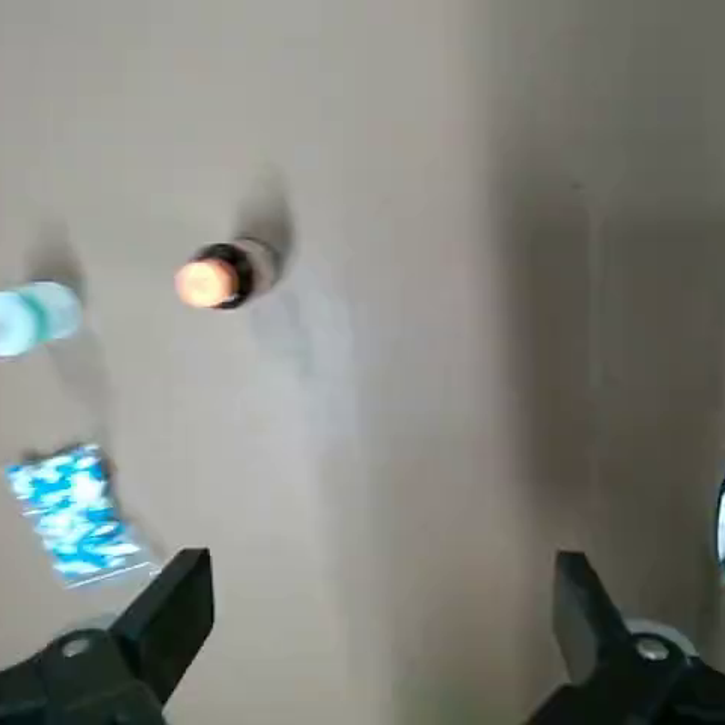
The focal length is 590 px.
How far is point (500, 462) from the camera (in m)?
0.49
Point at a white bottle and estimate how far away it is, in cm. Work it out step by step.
Position in the image: (3, 323)
Opposite edges: (0, 292), (12, 356)
Apparent size = √((12 - 0)² + (356 - 292)²) = 65 px
Physical size ≈ 4.5 cm
Depth = focal length · physical size / apparent size = 590 · 4.5 / 65 = 40.8 cm
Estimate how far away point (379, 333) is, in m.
0.47
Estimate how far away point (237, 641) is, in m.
0.55
